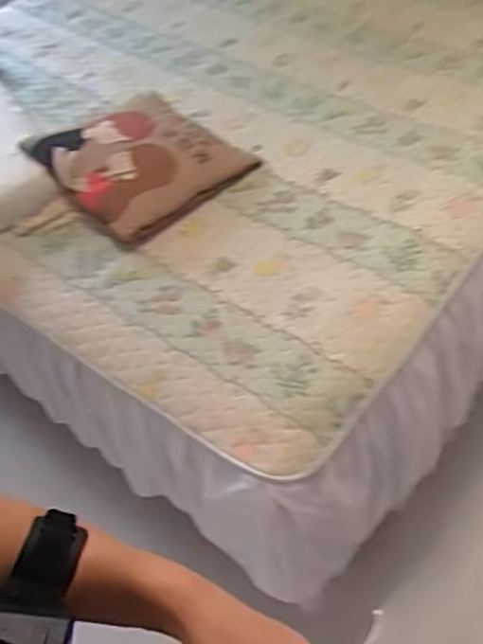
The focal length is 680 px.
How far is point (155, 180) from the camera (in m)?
1.31
